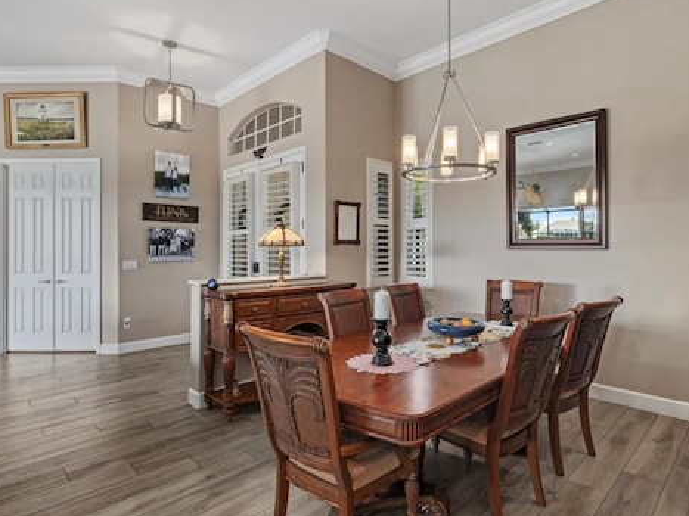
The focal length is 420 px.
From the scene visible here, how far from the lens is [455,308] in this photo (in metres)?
4.45

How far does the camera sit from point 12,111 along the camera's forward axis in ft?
16.5

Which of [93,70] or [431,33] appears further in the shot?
[93,70]

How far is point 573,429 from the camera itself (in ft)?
9.86

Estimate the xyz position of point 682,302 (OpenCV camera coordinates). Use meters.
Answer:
(2.49, 0.33, 3.09)

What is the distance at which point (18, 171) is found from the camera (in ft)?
16.7

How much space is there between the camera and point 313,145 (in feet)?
14.3

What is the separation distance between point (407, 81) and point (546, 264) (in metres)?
2.61

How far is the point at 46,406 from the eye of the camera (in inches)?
138

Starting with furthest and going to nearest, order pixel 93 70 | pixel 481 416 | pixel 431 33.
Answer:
1. pixel 93 70
2. pixel 431 33
3. pixel 481 416

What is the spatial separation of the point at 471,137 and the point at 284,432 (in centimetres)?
361

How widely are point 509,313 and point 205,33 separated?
12.8ft

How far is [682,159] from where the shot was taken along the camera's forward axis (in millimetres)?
3054

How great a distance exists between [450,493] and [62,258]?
5.08 meters

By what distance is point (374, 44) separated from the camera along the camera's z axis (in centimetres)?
438

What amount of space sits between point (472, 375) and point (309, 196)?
9.73 feet

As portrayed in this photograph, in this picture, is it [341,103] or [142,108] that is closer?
[341,103]

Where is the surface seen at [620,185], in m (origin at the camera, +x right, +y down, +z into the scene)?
(2.21, -0.59, 3.34)

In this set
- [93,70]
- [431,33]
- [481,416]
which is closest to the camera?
[481,416]

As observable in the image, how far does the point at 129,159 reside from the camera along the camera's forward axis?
5.19 meters

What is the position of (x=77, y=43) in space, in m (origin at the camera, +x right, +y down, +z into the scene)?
(-2.82, -2.27, 4.38)

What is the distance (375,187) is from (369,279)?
1040mm

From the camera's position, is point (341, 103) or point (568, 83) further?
point (341, 103)
